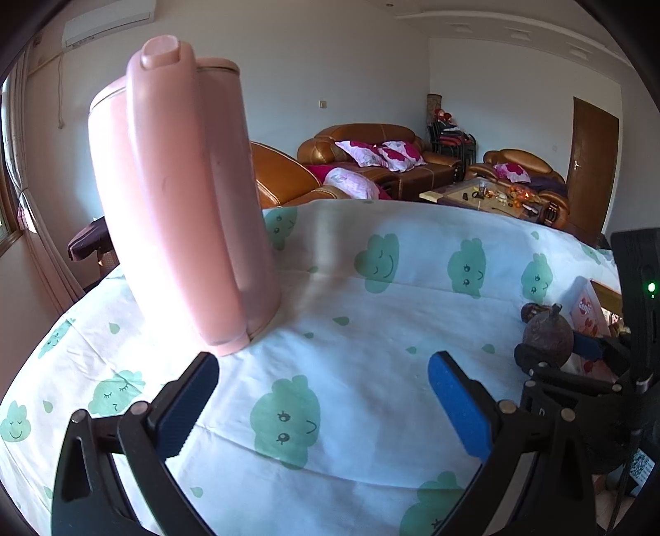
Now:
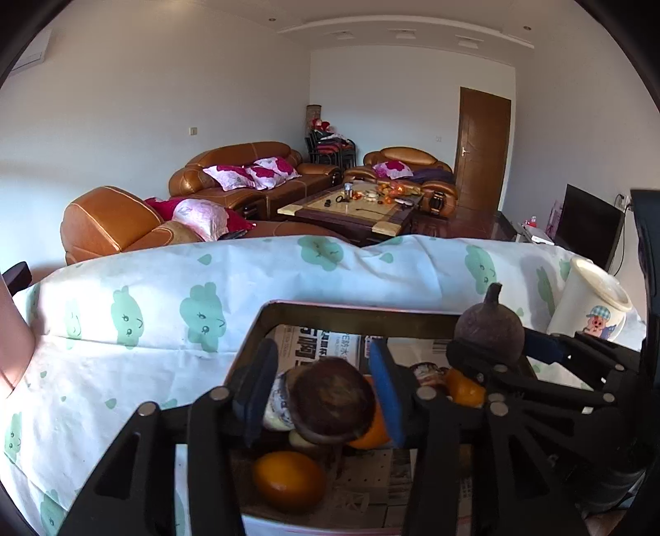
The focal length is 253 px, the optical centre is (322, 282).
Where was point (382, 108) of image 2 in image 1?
[502, 107]
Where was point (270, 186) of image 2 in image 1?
[402, 169]
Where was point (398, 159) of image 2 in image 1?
[517, 163]
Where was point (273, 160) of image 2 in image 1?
[402, 144]
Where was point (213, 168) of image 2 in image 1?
[346, 143]
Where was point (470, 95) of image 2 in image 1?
[583, 108]
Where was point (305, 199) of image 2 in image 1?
[442, 189]
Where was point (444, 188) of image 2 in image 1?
[558, 200]
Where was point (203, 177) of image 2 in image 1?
[335, 149]
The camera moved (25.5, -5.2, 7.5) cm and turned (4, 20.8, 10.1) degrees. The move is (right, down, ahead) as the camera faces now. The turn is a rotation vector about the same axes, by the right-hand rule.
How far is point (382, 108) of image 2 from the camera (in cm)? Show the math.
In image 1: (502, 107)
Lens distortion: too large to triangulate
Depth by eye ≈ 337.5 cm
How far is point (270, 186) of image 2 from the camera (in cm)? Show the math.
In image 1: (402, 169)
Lens distortion: too large to triangulate
Depth by eye ≈ 234.2 cm
